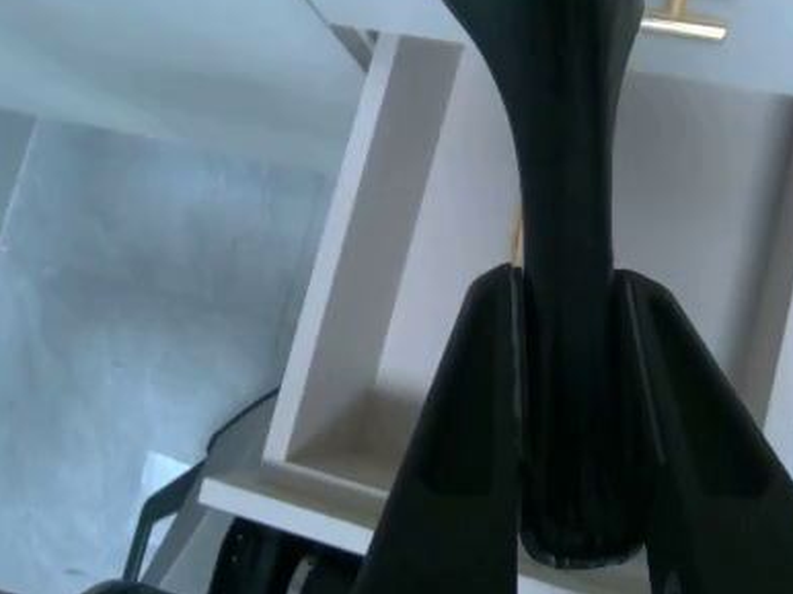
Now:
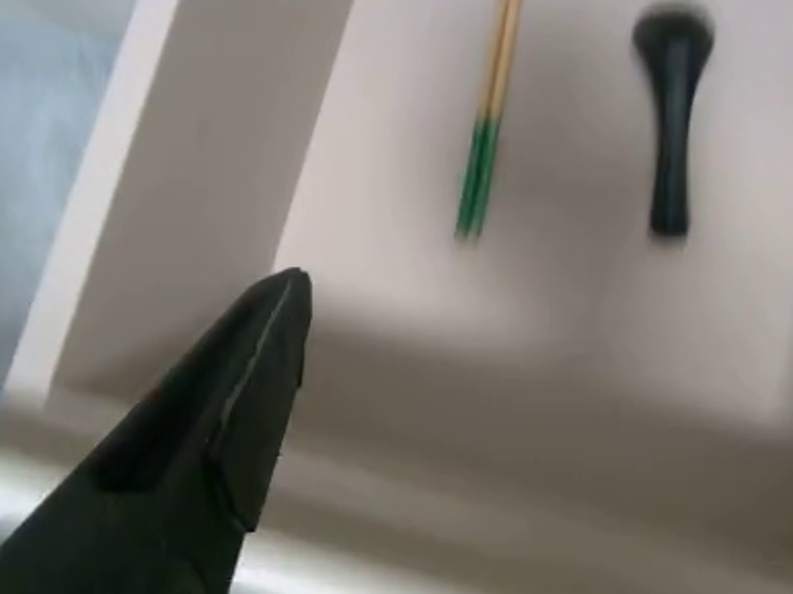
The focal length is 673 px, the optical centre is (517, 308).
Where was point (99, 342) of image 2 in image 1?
[308, 438]
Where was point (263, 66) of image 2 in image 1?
[381, 259]
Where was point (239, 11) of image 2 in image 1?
[370, 238]
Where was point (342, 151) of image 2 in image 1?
[425, 291]
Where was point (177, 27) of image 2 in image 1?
[344, 266]
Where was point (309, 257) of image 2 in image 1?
[407, 362]
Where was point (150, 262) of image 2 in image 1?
[329, 389]
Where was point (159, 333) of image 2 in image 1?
[331, 425]
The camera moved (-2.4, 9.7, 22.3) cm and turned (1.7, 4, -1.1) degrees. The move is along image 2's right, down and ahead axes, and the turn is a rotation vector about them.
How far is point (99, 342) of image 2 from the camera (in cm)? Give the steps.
In image 1: (308, 438)
Lens distortion: small
Without the rotation = (308, 438) rotated by (-1.7, -4, 1.1) degrees = (251, 458)
Parallax in x = 251 − 99 = 152 px
Pixels from centre = 251 − 517 = -266 px
Depth = (focal length × move right − pixels from centre × move ahead) ÷ parallax = (673 × (-2.4) − (-266) × 22.3) ÷ 152 = (-1615.2 − (-5931.8)) ÷ 152 = 4316.6 ÷ 152 = 28.4 cm
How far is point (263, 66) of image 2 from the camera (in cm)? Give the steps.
In image 1: (381, 259)
Lens distortion: small
Without the rotation = (381, 259) rotated by (-1.7, -4, 1.1) degrees = (332, 275)
Parallax in y = 275 − 66 = 209 px
Pixels from centre = 275 − 308 = -33 px
Depth = (focal length × move down − pixels from centre × move ahead) ÷ parallax = (673 × 9.7 − (-33) × 22.3) ÷ 209 = (6528.1 − (-735.9)) ÷ 209 = 7264 ÷ 209 = 34.8 cm
